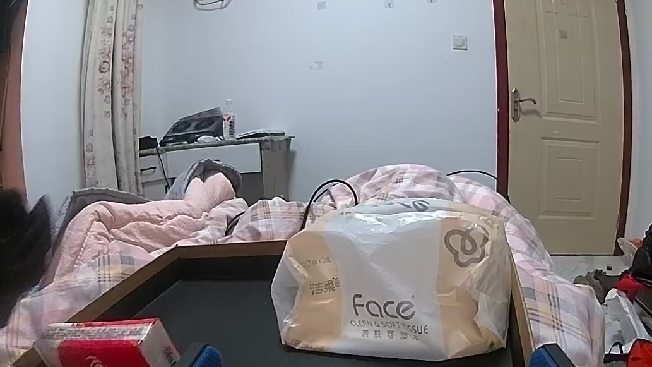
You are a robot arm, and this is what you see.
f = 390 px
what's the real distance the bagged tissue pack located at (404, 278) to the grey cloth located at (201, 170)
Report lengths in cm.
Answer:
Approximately 81.2 centimetres
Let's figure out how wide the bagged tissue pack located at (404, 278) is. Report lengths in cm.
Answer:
Approximately 9.1 centimetres
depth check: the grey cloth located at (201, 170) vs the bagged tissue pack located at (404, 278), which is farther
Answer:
The grey cloth
